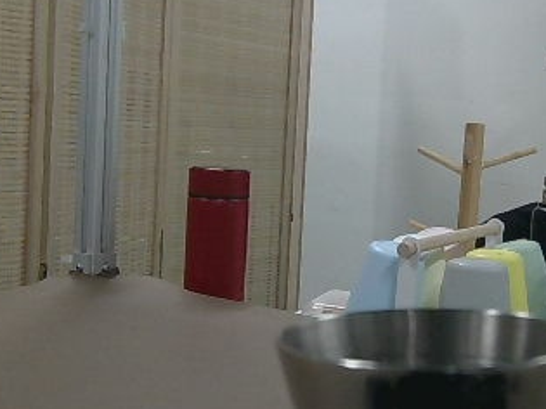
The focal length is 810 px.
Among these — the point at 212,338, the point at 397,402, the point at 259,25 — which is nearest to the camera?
the point at 397,402

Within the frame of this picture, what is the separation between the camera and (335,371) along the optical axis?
7.21 inches

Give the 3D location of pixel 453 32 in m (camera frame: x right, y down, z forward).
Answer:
(0.596, -0.573, 2.625)

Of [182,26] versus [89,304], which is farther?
[182,26]

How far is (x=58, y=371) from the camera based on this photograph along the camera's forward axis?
55.7 cm

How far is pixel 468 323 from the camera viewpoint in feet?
0.75

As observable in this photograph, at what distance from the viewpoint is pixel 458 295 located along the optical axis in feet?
2.33

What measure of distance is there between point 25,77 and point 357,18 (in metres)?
1.68

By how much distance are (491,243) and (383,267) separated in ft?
0.70

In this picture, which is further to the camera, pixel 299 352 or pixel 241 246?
pixel 241 246

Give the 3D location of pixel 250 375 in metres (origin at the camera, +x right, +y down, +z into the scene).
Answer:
(-0.015, 0.117, 0.559)

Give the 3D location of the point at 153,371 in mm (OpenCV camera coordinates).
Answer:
(-81, 114, 562)

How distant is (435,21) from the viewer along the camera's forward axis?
2.66m

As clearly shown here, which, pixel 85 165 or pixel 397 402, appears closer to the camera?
pixel 397 402

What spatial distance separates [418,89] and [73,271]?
202.3 centimetres

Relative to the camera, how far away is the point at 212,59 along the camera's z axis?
1.81 metres

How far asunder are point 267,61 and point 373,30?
0.94 m

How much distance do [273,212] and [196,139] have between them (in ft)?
1.04

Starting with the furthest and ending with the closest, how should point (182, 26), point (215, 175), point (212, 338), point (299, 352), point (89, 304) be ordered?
point (182, 26)
point (215, 175)
point (89, 304)
point (212, 338)
point (299, 352)

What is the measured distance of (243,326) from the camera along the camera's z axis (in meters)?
0.69

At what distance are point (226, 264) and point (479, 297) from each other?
27.0 cm

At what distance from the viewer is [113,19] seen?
831 mm

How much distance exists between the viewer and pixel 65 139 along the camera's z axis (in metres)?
1.40
